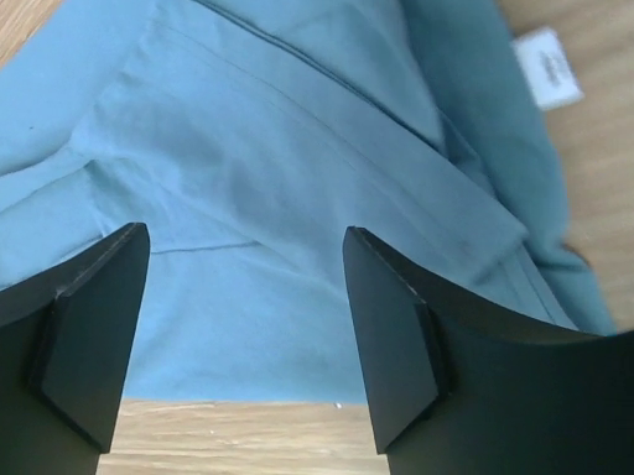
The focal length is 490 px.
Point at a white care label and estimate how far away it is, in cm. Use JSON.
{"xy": [540, 51], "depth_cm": 16.1}
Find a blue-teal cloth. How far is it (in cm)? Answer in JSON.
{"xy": [284, 69], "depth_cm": 21.9}
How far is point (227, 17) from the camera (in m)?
0.231
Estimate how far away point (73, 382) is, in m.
0.090
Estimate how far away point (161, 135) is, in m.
0.267
